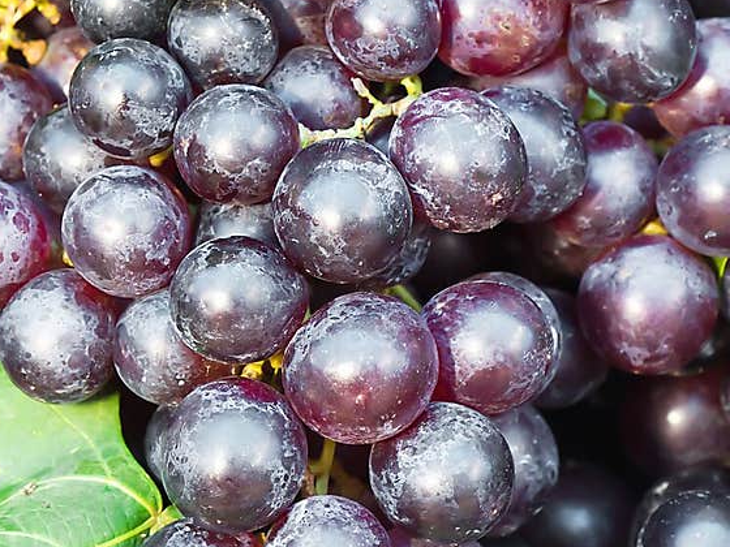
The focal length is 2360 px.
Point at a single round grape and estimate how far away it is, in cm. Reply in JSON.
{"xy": [233, 455], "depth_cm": 29.3}
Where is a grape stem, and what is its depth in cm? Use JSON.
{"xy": [370, 115], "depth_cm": 31.1}
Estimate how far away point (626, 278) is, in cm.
32.2
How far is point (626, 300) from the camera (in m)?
0.321
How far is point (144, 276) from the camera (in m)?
0.309
